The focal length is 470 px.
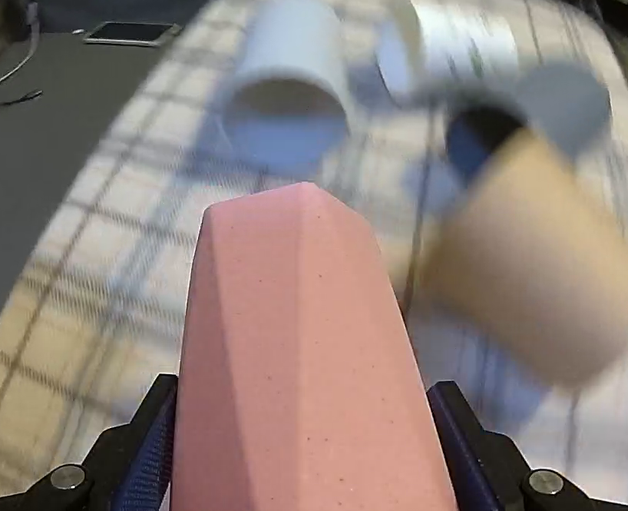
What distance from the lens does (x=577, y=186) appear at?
6.70 inches

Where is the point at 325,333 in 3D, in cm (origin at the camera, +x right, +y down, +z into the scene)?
(0.2, 1.5, 8.9)

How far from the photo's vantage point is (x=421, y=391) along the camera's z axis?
9.3 cm

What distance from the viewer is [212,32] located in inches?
14.36

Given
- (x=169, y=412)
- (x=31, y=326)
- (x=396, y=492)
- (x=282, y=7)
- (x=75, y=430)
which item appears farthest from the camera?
(x=282, y=7)

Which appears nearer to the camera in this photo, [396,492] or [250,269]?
[396,492]

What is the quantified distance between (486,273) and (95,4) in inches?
33.13

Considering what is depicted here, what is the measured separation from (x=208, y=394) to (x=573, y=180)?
0.531 feet

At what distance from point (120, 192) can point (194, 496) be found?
0.22m

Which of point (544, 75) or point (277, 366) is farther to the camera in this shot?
point (544, 75)

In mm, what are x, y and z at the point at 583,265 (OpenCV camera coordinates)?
(101, 3, 156)

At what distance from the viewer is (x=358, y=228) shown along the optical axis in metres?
0.11

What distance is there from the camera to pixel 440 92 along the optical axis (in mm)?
311

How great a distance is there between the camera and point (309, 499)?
0.237ft

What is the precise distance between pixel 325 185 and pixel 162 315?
0.382 feet

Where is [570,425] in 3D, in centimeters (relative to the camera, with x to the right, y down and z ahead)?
(12.4, 8.1, 19.3)

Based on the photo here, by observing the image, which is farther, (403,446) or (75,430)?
(75,430)

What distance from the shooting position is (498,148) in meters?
0.28

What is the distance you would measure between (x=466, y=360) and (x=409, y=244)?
0.07 m

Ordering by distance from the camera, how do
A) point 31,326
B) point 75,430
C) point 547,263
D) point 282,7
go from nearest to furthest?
point 547,263 → point 75,430 → point 31,326 → point 282,7

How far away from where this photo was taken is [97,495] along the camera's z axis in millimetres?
69

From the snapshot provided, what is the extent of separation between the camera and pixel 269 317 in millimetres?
92

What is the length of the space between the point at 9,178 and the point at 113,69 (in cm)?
24.5
